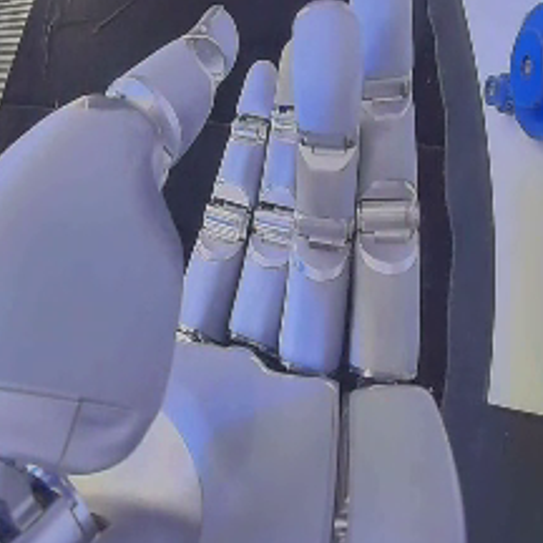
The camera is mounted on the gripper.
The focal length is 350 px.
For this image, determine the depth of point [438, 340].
About 65.9 centimeters.
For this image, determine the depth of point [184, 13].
About 78.6 centimeters.
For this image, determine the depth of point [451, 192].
About 30.6 centimeters.
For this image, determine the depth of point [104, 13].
About 80.5 centimeters.
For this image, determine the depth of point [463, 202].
About 28.4 centimeters.
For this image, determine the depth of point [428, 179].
About 71.3 centimeters.
